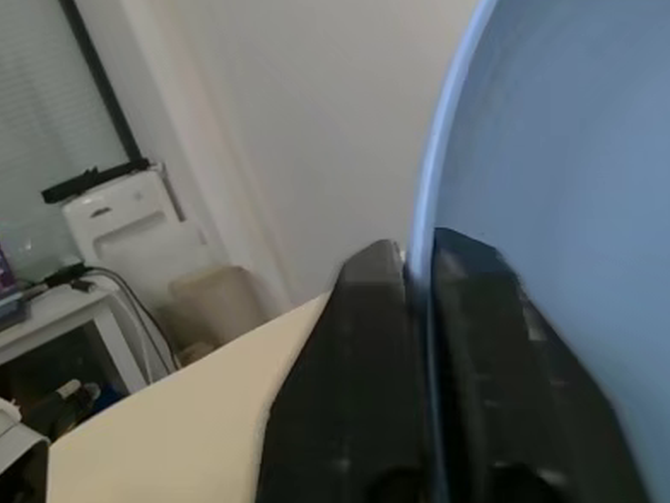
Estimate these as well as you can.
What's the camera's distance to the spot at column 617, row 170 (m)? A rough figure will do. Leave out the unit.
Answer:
0.13
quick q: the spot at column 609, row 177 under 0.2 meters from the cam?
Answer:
Yes.
